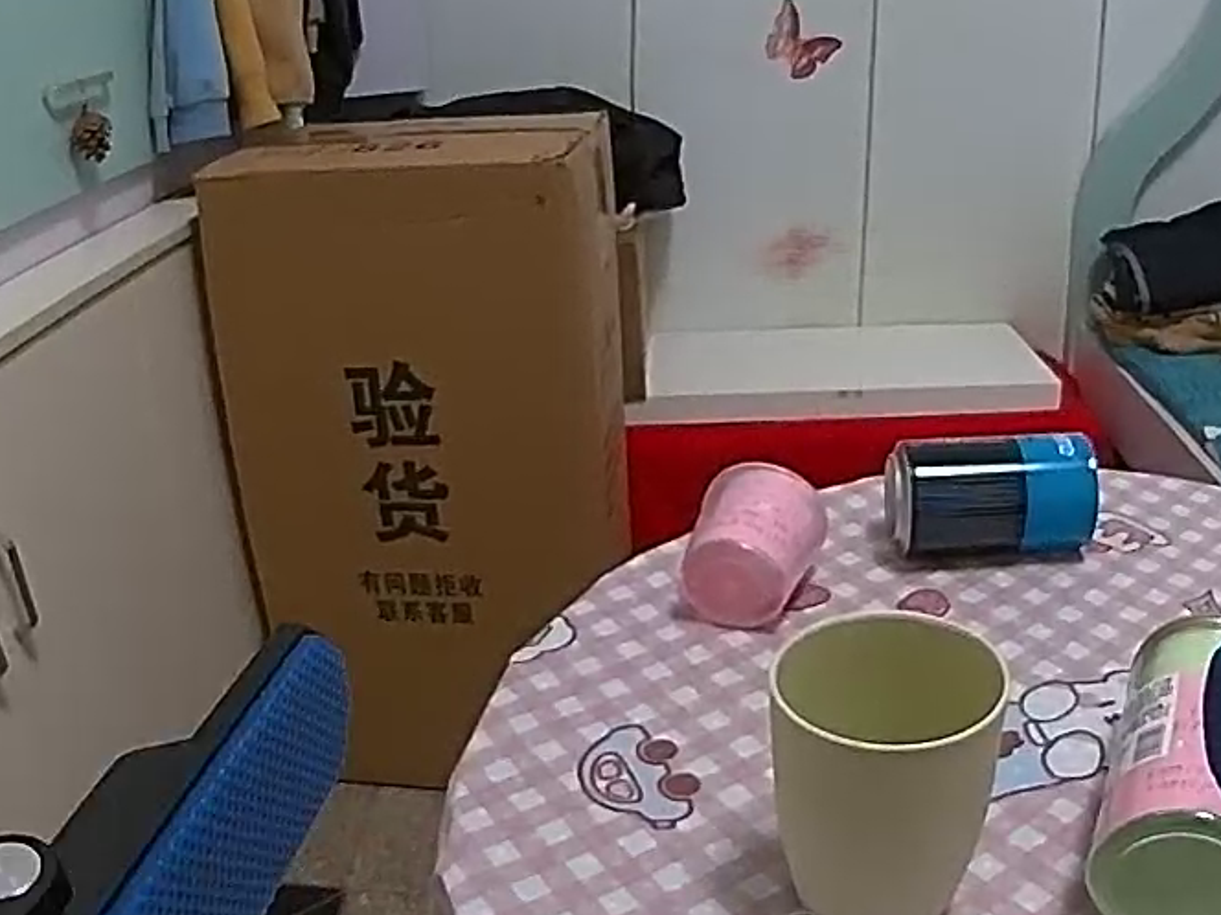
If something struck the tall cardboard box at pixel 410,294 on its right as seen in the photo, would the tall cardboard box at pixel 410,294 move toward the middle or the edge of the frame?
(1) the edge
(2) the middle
1
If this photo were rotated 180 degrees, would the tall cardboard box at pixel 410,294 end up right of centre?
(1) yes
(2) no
1
